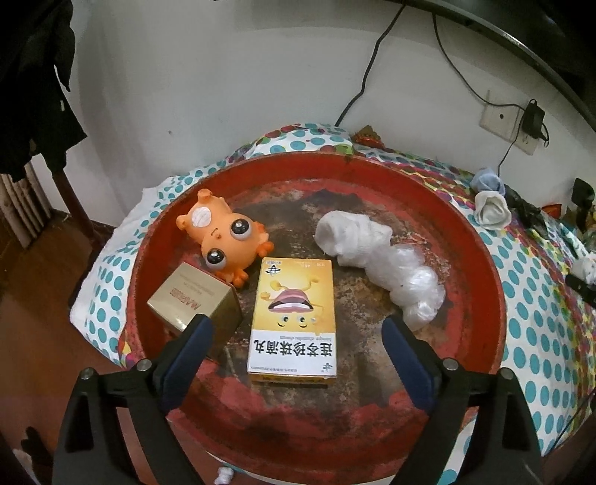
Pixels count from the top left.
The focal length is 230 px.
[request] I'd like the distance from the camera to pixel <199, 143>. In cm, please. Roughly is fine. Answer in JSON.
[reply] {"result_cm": 51}
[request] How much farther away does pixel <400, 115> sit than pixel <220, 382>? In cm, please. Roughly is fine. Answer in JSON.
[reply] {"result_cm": 22}
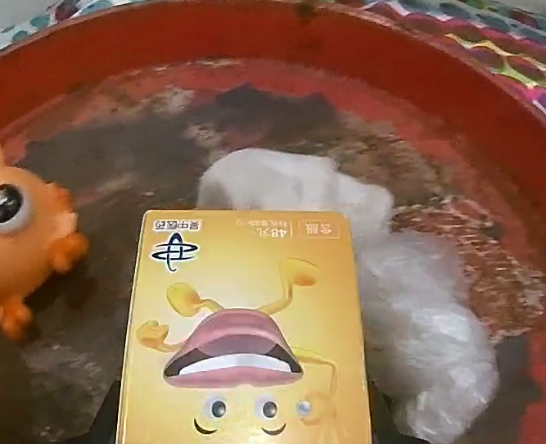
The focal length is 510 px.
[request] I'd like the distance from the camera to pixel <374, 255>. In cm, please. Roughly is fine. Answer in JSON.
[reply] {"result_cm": 15}
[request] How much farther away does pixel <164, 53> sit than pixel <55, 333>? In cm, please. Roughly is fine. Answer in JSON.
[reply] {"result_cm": 10}
